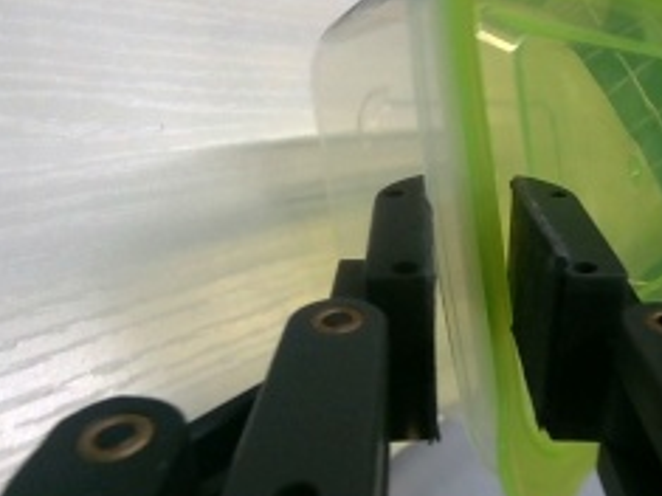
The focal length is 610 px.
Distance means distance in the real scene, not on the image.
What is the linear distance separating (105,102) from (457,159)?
294mm

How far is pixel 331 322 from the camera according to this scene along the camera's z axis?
7.8 cm

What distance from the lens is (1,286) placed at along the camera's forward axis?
11.72 inches

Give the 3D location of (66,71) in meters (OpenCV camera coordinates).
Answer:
(-0.135, -0.092, 0.342)

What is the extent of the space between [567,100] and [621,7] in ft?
0.108

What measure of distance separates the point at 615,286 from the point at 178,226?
307 millimetres

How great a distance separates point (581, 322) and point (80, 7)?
1.159 feet

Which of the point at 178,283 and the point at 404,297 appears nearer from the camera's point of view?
the point at 404,297

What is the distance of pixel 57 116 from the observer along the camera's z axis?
0.335m

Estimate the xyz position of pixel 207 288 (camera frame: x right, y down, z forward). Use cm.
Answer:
(-6.6, 2.2, 35.1)

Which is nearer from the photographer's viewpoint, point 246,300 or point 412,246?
point 412,246

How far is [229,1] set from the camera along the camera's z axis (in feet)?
1.365

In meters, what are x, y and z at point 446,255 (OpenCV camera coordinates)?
(0.022, 0.001, 0.112)

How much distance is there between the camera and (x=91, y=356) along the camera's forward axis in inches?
11.94

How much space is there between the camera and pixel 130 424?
0.208 feet

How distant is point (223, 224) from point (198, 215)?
0.016 m

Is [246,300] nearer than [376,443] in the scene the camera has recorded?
No

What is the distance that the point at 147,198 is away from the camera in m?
0.354

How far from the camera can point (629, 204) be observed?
0.196 m

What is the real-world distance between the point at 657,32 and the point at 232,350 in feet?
0.840

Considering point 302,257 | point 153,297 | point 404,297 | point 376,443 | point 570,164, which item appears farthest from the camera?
point 302,257

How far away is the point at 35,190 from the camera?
32.2cm

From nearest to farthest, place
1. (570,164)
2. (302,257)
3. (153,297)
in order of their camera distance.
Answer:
(570,164), (153,297), (302,257)
